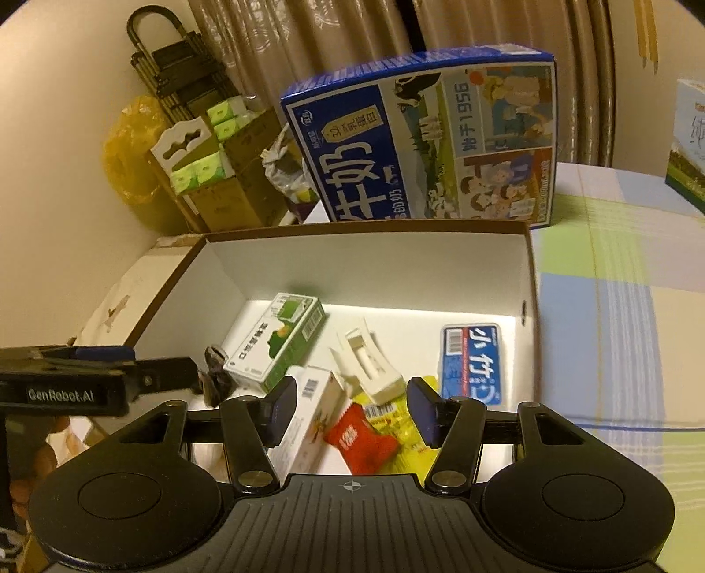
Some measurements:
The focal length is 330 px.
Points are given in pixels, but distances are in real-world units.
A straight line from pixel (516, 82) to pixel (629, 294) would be 256 millimetres long.
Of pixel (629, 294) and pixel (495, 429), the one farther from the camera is pixel (629, 294).
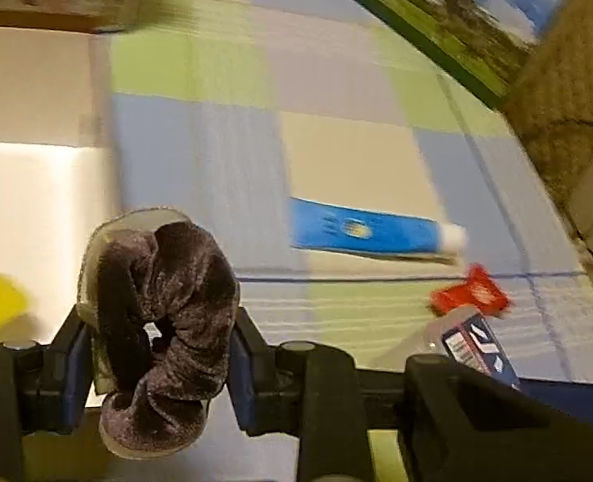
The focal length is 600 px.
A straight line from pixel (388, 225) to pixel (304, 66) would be 207 millimetres long.
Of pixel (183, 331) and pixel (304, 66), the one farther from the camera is pixel (304, 66).
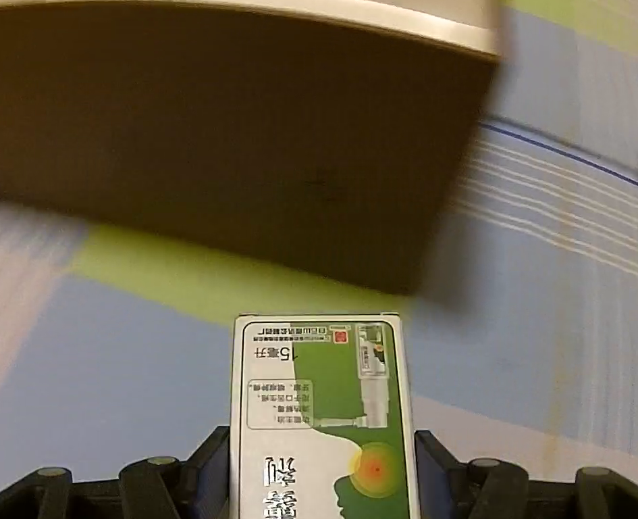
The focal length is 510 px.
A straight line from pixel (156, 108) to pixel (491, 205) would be 168 millimetres long.
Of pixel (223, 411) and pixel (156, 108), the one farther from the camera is pixel (223, 411).
